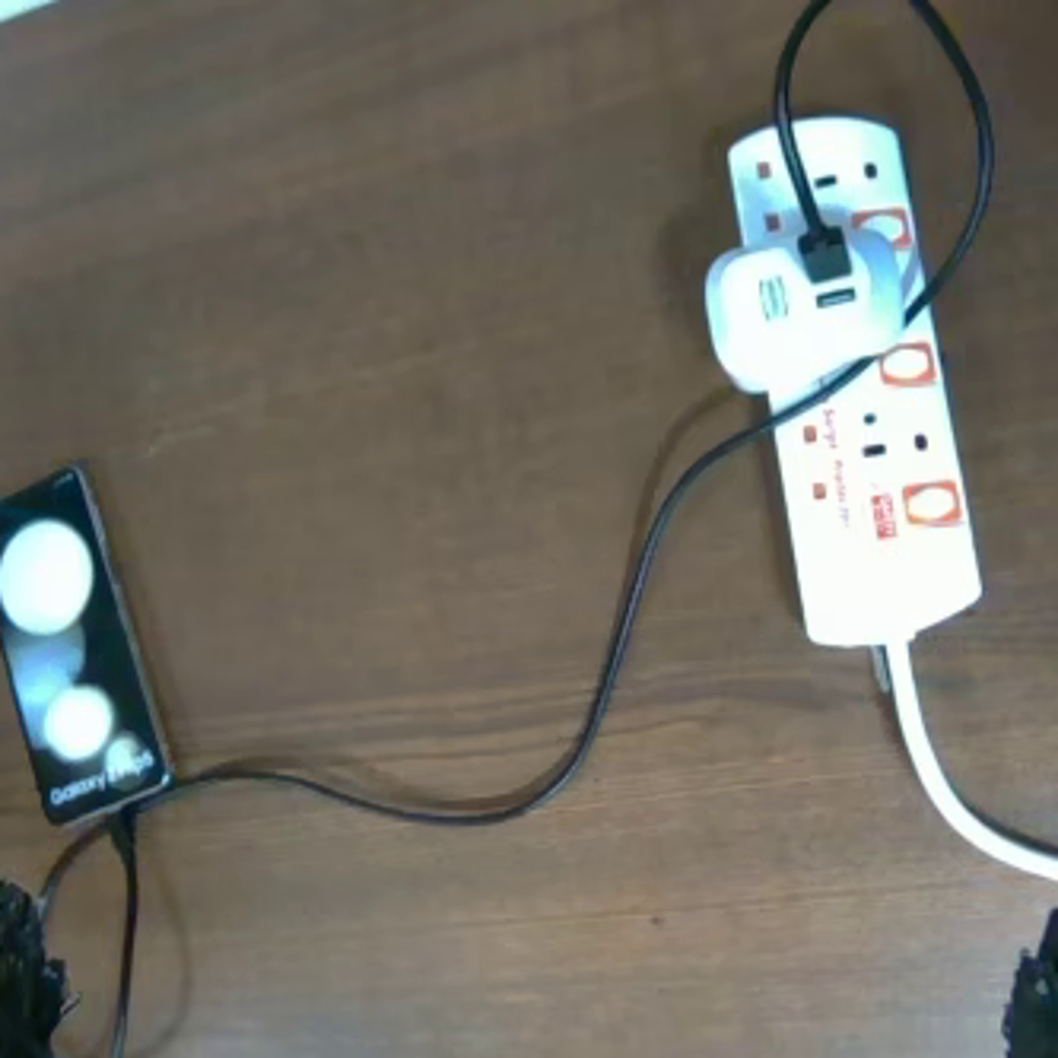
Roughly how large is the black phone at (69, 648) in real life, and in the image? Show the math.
True size ≈ 16.4 cm
Edges: (26, 489), (112, 807)
Apparent size = √((112 − 26)² + (807 − 489)²) = 329 px
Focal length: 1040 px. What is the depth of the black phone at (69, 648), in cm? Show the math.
Distance from the camera = focal length × true size / apparent size = 1040 × 16.4 / 329 = 51.8 cm
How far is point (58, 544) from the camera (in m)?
0.503
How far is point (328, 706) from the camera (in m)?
0.469
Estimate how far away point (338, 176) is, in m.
0.491
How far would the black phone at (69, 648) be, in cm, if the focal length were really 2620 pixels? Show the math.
Distance from the camera = focal length × true size / apparent size = 2620 × 16.4 / 329 = 130.6 cm
